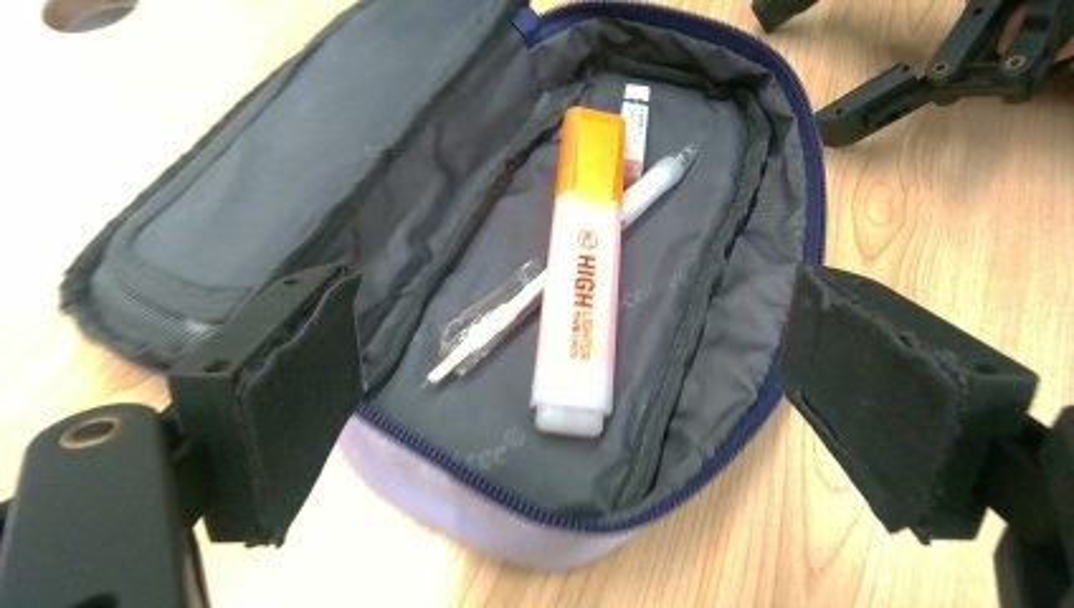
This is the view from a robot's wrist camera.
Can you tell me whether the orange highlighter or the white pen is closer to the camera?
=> The orange highlighter
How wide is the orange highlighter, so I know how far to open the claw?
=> 2.5 centimetres
